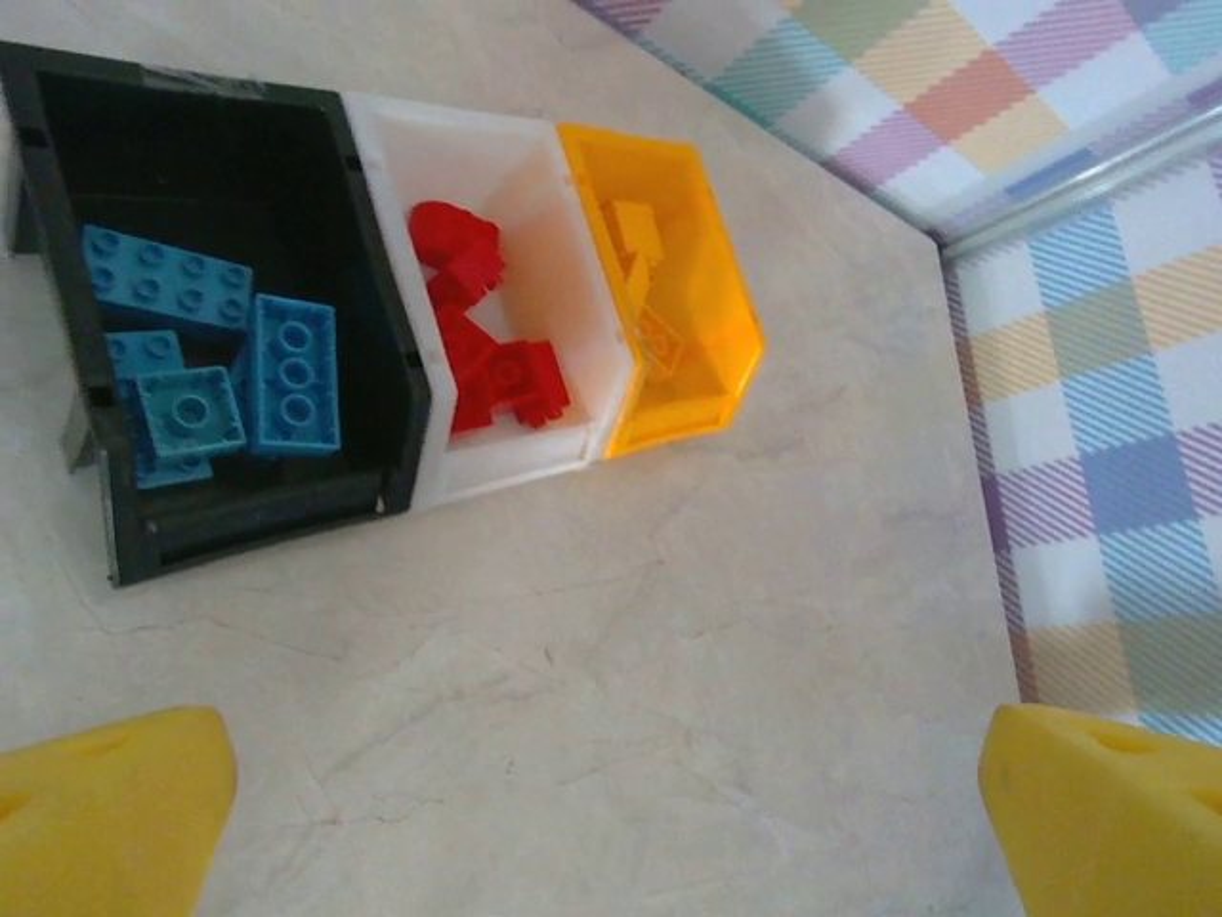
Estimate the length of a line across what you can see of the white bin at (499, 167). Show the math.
Actual span ≈ 18.2 cm
Edges: (468, 112), (530, 477)
Span in the image = √((530 - 468)² + (477 - 112)²) = 370 px
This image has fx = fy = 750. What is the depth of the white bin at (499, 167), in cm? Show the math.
Depth = focal length · actual span / span in the image = 750 · 18.2 / 370 = 36.9 cm
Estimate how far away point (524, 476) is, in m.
0.383
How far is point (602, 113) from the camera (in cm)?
55.8
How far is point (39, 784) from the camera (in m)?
0.070
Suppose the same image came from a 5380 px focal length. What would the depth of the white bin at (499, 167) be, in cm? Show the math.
Depth = focal length · actual span / span in the image = 5380 · 18.2 / 370 = 264.6 cm
